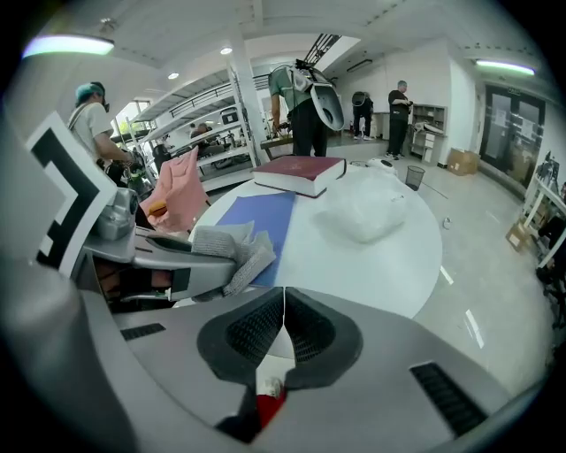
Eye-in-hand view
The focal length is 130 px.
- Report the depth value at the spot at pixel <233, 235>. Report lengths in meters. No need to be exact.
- Approximately 0.14 m
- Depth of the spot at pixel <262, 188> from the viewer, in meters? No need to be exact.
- Approximately 0.37 m
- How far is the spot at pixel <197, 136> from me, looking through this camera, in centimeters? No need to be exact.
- Approximately 157 cm
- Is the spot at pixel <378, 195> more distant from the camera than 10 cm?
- Yes
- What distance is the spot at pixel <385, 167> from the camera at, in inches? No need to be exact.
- Approximately 58 in
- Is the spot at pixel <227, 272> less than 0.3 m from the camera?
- Yes
